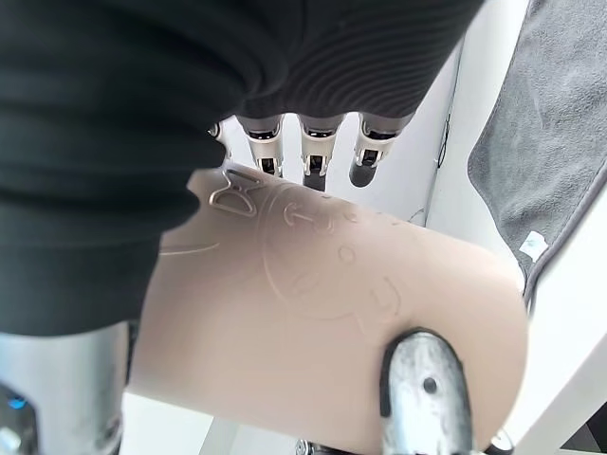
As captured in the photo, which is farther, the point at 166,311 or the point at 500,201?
the point at 500,201

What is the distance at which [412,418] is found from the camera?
77 millimetres

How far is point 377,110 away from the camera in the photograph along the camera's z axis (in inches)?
3.36

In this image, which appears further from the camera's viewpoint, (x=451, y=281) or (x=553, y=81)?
(x=553, y=81)

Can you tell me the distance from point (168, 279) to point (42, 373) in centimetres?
3.3

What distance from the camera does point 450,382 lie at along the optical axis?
8.2cm

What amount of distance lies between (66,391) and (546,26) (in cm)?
43.3

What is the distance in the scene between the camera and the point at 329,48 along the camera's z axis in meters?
0.061

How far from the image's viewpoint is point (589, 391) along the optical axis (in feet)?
0.763

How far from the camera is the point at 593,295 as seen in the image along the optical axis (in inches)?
8.54

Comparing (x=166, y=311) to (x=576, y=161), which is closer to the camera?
(x=166, y=311)

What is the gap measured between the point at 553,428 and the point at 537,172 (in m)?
0.238

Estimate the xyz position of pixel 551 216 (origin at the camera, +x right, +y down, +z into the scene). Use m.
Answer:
(0.229, -0.025, 0.262)

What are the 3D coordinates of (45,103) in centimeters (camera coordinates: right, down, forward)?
(-3.2, -1.9, 3.9)

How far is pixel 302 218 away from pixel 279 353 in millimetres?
41

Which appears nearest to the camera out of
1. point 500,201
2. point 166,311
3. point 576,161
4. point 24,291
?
point 24,291

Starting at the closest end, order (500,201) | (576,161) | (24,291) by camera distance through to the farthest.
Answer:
(24,291) → (576,161) → (500,201)

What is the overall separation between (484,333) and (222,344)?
0.237ft

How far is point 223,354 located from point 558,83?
1.167ft

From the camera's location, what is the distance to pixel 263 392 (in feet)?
0.262

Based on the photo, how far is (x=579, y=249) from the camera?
23.3 centimetres

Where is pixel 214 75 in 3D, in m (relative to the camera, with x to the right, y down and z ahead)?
(-0.013, -0.028, 0.049)

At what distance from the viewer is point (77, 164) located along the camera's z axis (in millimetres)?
43
